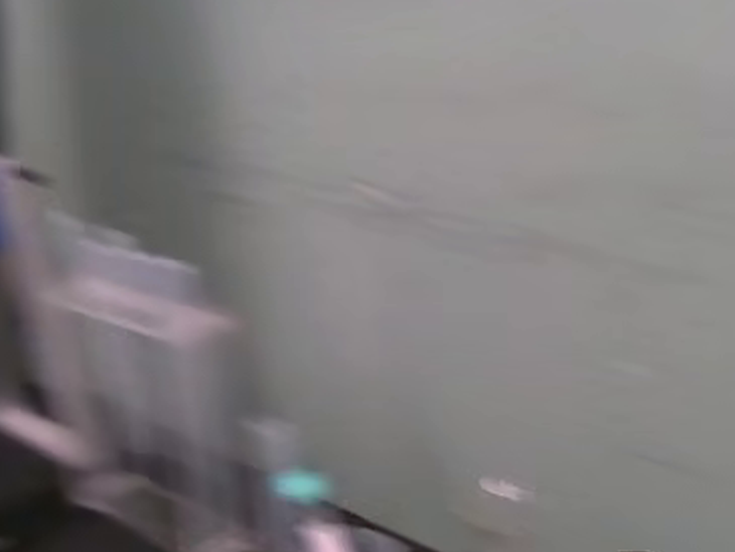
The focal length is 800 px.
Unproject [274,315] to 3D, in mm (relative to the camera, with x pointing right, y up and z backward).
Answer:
(-108, -47, -943)

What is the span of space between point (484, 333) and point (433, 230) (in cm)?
11.1

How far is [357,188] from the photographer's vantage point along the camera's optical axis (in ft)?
2.69

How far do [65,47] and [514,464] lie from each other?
2.576 feet

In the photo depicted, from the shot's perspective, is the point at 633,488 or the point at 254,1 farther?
the point at 254,1

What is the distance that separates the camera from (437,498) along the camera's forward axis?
33.57 inches

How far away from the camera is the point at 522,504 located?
0.78 m

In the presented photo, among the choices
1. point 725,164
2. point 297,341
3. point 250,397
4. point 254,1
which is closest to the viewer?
point 725,164

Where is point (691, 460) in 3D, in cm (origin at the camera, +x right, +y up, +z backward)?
(27.8, -15.8, -65.9)

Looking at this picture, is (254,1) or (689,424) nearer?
(689,424)

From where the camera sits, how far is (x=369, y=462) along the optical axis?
90.5 centimetres

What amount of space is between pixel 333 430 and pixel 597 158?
1.491ft

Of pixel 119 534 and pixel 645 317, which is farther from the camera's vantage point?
pixel 645 317

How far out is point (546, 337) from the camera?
721mm

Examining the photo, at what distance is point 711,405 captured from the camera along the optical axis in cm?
63.8

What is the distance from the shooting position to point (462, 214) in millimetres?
748

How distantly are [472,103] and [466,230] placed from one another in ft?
0.39

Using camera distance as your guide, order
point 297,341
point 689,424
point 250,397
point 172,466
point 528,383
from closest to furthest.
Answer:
point 172,466
point 689,424
point 528,383
point 297,341
point 250,397

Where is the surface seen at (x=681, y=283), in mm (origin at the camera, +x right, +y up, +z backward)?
(256, -6, -631)

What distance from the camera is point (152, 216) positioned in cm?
104.5

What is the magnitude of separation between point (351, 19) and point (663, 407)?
0.46 meters

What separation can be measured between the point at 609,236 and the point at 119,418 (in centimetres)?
41.1

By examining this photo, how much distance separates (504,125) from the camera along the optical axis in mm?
699
